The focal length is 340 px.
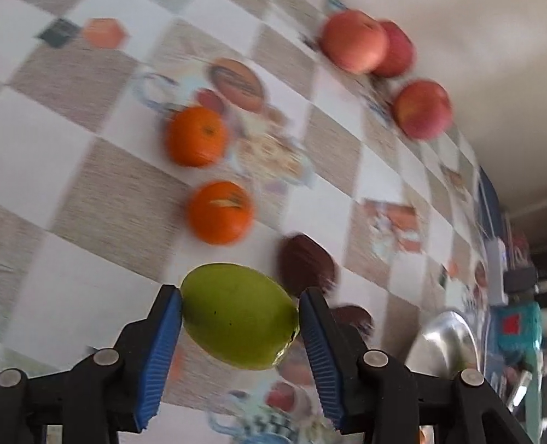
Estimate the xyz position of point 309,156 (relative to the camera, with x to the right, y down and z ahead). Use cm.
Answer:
(2.9, -5.2, 26.4)

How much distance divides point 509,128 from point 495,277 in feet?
0.936

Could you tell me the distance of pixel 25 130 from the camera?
0.451 ft

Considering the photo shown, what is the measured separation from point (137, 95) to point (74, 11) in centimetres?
8.2

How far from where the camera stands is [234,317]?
0.342 feet

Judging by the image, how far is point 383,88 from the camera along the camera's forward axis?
1.326ft

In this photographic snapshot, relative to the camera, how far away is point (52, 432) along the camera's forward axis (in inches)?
4.54

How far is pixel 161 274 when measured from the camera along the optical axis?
0.561 feet

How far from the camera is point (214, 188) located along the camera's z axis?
0.175 m

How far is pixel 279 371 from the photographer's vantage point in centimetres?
20.2

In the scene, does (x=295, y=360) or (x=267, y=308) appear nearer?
(x=267, y=308)

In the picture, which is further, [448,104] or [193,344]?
[448,104]

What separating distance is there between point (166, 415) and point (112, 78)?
0.198m

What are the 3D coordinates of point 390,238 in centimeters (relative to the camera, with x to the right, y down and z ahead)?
(11.2, 1.7, 31.0)

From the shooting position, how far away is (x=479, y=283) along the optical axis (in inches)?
17.32

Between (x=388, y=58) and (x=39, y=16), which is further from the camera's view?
(x=388, y=58)

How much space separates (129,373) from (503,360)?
2.346 ft
